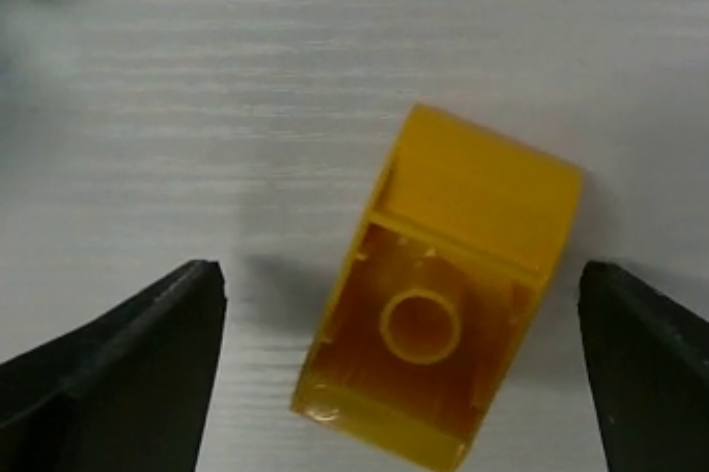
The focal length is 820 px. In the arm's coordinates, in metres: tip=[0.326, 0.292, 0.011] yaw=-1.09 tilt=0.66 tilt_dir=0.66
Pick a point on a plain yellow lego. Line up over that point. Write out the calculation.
Plain yellow lego: at (462, 231)
Spot straight below the gripper: (398, 281)
Error right in the image ≈ 0.013 m
Error up in the image ≈ 0.014 m
Image right, in the arm's axes = (cos(yaw), sin(yaw)) = (cos(-1.09), sin(-1.09)) = (0.462, -0.887)
Image up, in the arm's axes = (-sin(yaw), cos(yaw)) = (0.887, 0.462)
Move = error right × image right + error up × image up = 0.013 × (0.462, -0.887) + 0.014 × (0.887, 0.462) = (0.018, -0.005) m
New position = tip + move = (0.326, 0.292) + (0.018, -0.005) = (0.344, 0.287) m
Distance to move = √(0.018² + (-0.005)²) = 0.019 m
Already lined up (within 0.02 m)? 0.019 < 0.02, so yes
